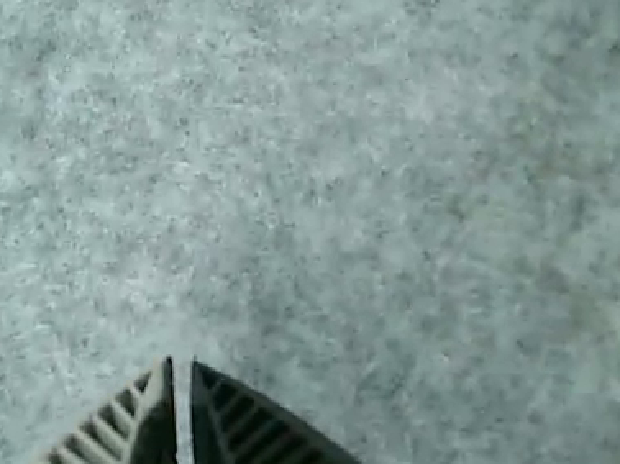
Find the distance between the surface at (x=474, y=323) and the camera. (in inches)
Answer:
6.6 in
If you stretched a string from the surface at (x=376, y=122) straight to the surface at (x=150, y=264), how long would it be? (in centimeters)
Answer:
6.3 cm
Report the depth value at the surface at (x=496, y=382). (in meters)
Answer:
0.165 m
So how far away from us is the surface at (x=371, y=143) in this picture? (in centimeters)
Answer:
17.8 cm
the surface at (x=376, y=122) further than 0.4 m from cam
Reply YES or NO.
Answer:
NO
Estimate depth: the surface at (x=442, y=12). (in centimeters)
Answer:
18.2 cm
